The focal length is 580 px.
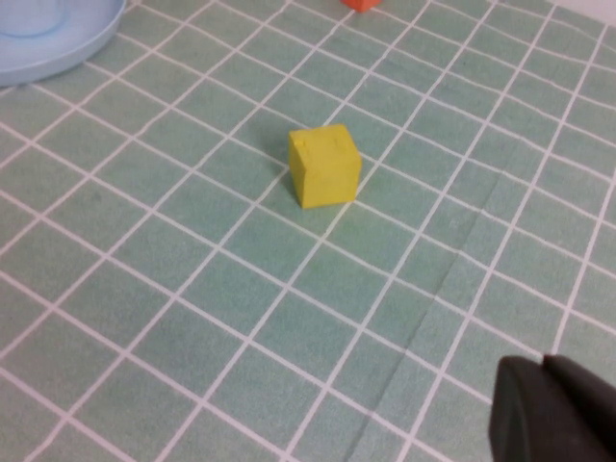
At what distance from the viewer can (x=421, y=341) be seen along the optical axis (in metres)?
0.329

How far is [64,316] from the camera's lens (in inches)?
12.45

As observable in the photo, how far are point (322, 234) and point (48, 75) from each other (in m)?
0.235

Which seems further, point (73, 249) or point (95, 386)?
point (73, 249)

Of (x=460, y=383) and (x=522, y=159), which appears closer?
(x=460, y=383)

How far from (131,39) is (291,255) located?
0.233 meters

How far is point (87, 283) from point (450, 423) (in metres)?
0.212

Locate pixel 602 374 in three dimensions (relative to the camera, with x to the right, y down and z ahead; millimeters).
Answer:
(170, 77, 330)

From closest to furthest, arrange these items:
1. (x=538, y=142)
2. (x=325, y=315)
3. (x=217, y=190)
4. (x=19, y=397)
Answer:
(x=19, y=397)
(x=325, y=315)
(x=217, y=190)
(x=538, y=142)

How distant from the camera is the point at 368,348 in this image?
323 mm

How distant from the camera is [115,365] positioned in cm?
30.3

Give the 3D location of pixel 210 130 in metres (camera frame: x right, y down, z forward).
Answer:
(-0.063, -0.076, 0.410)

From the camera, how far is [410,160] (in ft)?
1.351

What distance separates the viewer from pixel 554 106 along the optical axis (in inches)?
18.24

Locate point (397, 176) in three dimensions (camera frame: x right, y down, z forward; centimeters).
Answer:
(6.7, -4.2, 40.2)

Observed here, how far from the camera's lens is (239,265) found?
0.345 m

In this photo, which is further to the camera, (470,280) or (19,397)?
(470,280)

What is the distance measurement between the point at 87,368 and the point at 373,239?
182 millimetres

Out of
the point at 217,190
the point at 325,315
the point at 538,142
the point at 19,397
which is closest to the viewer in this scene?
the point at 19,397

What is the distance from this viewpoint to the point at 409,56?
48.1 cm

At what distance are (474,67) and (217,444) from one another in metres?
0.361

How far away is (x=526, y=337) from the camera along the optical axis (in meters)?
0.339

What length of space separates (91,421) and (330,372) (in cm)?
12.2
